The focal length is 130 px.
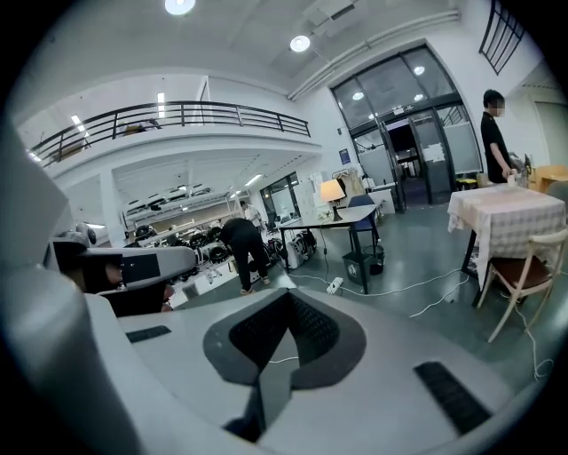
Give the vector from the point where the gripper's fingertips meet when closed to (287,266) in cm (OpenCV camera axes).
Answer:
(-1.8, 58.3, 180.6)

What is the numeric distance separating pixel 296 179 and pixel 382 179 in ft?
10.01

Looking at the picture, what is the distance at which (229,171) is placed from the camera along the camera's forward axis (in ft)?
12.97

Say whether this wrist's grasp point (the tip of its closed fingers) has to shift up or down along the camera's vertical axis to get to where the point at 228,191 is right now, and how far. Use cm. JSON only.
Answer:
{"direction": "up", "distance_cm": 64.4}

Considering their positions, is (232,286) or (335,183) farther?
(232,286)

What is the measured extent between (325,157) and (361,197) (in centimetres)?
285.3

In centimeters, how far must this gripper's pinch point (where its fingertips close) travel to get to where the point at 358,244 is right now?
114.2

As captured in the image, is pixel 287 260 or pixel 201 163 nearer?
pixel 287 260

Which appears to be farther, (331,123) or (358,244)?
(331,123)

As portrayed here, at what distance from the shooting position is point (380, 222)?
9.002ft

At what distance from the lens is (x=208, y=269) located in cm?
195.2

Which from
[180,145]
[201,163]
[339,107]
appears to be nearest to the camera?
[180,145]

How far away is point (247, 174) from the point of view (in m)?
4.60

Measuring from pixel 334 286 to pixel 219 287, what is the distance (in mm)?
1873

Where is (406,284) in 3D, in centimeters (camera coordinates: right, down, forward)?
(109.7, 58.1, 95.1)

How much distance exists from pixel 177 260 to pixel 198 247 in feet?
7.47

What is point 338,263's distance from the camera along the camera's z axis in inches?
69.47

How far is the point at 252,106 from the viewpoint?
2823 millimetres

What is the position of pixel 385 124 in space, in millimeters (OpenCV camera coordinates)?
(2633, -2666, 2684)

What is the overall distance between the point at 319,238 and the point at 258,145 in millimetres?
2479

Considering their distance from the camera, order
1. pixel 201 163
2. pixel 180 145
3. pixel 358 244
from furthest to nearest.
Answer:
pixel 201 163 → pixel 180 145 → pixel 358 244

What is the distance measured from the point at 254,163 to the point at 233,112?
170.7cm

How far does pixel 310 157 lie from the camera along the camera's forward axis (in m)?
4.50

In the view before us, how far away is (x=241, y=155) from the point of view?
10.899 feet

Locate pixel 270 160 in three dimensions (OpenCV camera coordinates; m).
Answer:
(-0.624, -2.094, 4.241)

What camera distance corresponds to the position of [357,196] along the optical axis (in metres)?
1.95

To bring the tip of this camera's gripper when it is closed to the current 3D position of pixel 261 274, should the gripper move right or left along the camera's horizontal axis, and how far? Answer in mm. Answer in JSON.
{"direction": "left", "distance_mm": 386}
